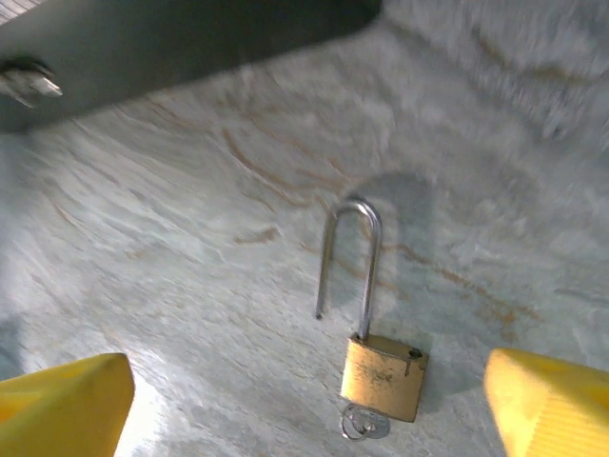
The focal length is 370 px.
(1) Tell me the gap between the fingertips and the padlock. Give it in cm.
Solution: 5.5 cm
